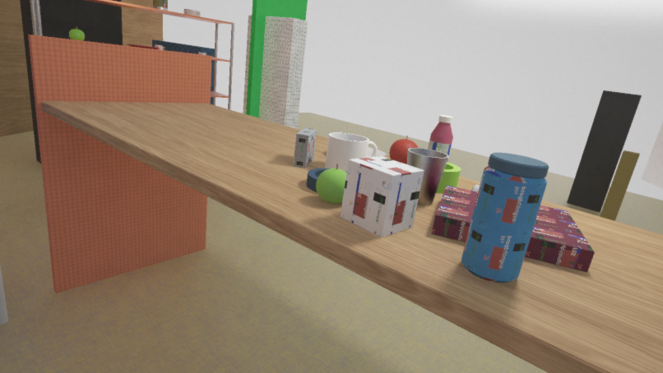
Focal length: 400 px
- I need the actual distance from the mug at x=346, y=149 to the spot at x=332, y=160, not the on-screen one.
A) 8 cm B) 4 cm
- B
- Depth to the jar at x=504, y=216, please.
A) 97 cm B) 46 cm
- B
- Find the depth of the box at x=304, y=147.
A) 87 cm B) 259 cm C) 51 cm D) 150 cm
- A
- What's the z-distance of the mug at x=346, y=149 from the camera?
A) 86 cm B) 31 cm C) 142 cm D) 51 cm
- A
- Looking at this photo, what's the depth of the spot at x=332, y=225?
A) 60 cm B) 117 cm
- A
- Which has the larger depth value, the spot at x=460, y=236 or the spot at x=332, y=160?
A) the spot at x=460, y=236 B) the spot at x=332, y=160
- B
